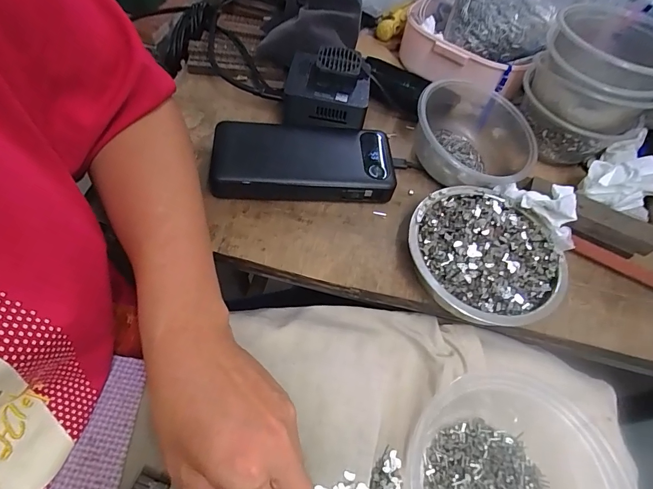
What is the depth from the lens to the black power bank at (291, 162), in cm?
34.8
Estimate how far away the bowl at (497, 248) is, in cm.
31.4
